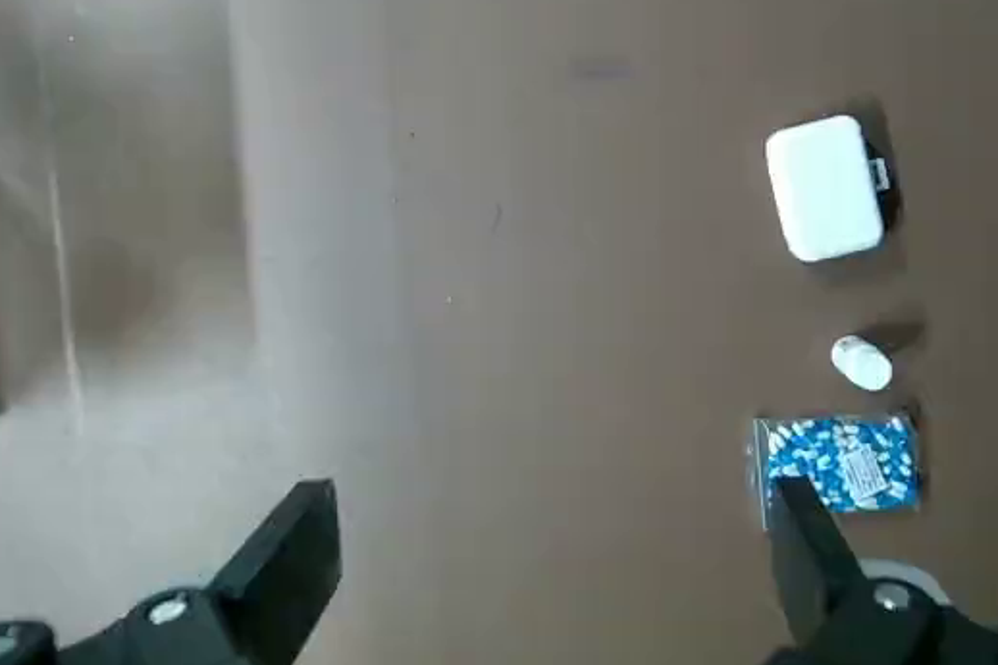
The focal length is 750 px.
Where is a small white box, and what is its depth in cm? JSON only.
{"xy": [823, 189], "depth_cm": 59.1}
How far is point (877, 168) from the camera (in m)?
0.615
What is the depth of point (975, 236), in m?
0.624
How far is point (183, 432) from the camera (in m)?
0.642
